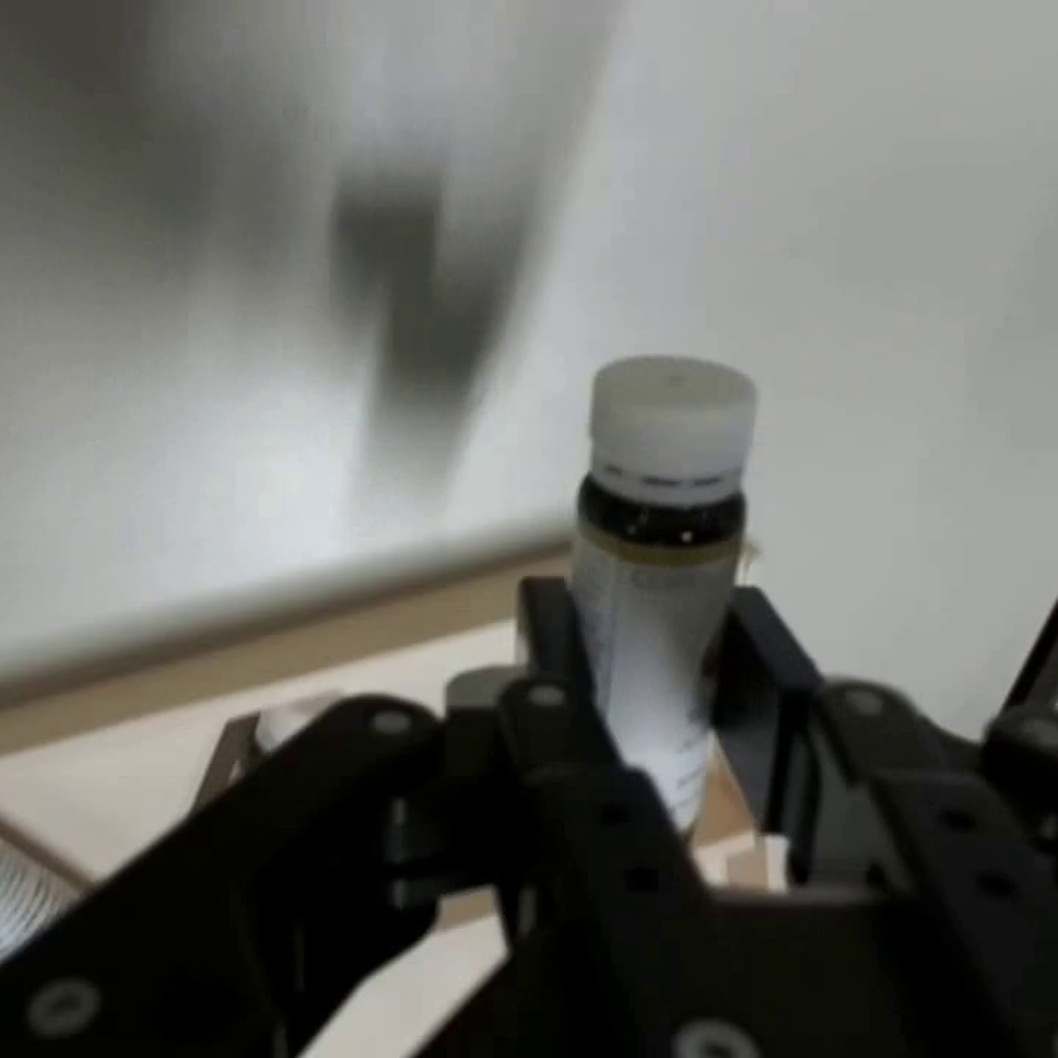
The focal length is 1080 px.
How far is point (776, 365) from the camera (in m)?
0.271
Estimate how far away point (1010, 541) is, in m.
0.316
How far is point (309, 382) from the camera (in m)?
0.243
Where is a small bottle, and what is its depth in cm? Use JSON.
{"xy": [672, 406], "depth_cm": 14.3}
